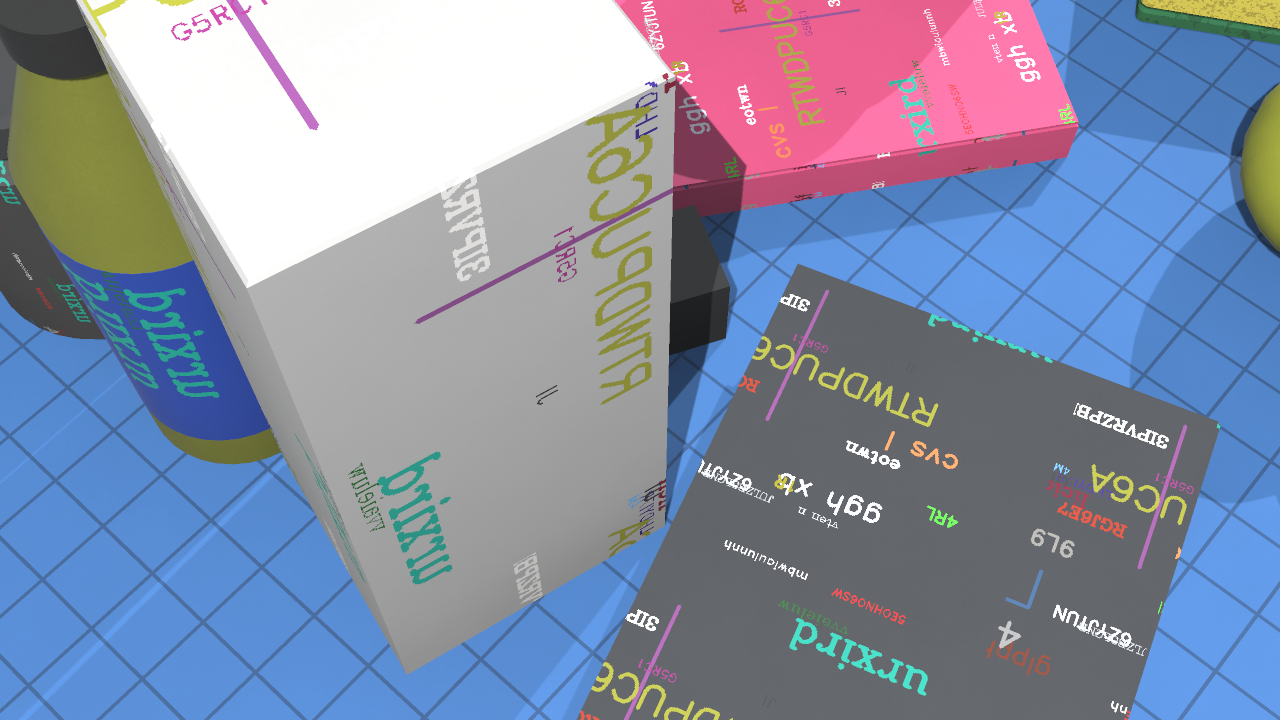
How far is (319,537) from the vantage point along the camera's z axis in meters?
0.43

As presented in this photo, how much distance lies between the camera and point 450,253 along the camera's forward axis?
27.2 centimetres

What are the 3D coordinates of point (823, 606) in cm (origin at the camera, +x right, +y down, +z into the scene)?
(4.6, 6.1, 39.9)

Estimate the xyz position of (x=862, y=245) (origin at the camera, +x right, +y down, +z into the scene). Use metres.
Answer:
(0.066, -0.034, 0.479)

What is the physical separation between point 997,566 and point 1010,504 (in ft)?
0.06

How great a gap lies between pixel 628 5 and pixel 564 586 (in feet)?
0.62

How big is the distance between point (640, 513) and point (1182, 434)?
0.474 ft

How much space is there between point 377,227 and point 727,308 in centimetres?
20.5

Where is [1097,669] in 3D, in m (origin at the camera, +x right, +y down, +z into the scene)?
(0.112, 0.076, 0.391)

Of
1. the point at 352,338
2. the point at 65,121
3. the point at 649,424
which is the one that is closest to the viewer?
the point at 352,338

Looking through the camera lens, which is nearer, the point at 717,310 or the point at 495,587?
the point at 495,587

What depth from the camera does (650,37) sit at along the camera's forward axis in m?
0.50

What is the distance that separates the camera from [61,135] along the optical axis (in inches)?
12.98

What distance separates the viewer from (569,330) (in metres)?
0.32

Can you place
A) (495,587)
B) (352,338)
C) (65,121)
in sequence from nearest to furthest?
1. (352,338)
2. (65,121)
3. (495,587)

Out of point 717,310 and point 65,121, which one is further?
point 717,310

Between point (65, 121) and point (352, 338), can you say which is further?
point (65, 121)

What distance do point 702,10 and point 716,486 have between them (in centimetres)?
16.7

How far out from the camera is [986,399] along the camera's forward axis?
0.43m

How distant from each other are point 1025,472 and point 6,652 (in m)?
0.27

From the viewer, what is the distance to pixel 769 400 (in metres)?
0.43

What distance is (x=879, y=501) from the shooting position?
0.41 meters

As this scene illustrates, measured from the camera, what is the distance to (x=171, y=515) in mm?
437
